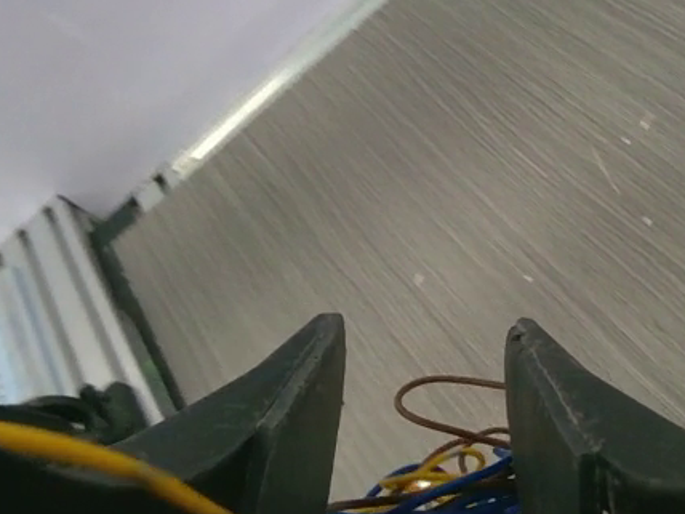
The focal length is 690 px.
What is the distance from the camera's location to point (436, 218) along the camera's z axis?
0.436 meters

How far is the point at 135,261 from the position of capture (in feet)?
1.824

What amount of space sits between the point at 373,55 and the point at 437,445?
30.2 centimetres

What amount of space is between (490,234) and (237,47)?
1.080 ft

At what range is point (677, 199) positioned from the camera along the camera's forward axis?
36.2 centimetres

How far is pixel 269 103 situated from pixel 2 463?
1.767ft

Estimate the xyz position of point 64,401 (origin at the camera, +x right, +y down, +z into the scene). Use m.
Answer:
(-0.157, 0.082, 0.421)

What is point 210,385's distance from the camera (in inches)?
18.40

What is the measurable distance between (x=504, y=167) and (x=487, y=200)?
0.025 metres

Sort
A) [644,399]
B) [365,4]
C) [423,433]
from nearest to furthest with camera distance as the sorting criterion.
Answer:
[644,399], [423,433], [365,4]

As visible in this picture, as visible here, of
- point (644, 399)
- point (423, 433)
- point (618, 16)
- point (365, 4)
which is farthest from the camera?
point (365, 4)

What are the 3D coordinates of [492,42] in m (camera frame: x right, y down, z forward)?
(0.106, -0.151, 0.476)

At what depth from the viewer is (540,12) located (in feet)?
1.531

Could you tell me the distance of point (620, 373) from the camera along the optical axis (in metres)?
0.339

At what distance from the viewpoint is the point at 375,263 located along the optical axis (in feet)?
1.459

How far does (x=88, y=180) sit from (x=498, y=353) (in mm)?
424

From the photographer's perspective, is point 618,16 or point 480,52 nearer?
point 618,16

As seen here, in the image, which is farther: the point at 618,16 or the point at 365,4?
the point at 365,4

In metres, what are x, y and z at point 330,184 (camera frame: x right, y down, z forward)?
(-0.006, -0.051, 0.492)

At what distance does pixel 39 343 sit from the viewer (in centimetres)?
56.3

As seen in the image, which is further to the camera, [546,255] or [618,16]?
[618,16]

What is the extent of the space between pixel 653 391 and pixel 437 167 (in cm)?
19.9

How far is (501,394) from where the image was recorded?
14.44 inches
